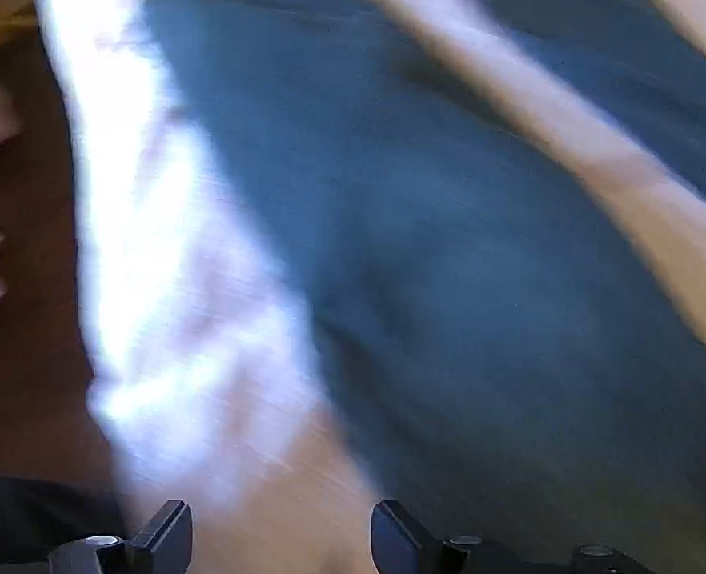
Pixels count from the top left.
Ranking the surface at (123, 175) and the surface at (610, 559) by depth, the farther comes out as the surface at (123, 175).
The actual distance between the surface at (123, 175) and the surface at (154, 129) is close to 3.2 cm.
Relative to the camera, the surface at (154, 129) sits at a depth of 30.9 cm.
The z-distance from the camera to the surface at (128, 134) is 31.3 cm.
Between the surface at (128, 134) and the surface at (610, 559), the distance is 31.4 cm.
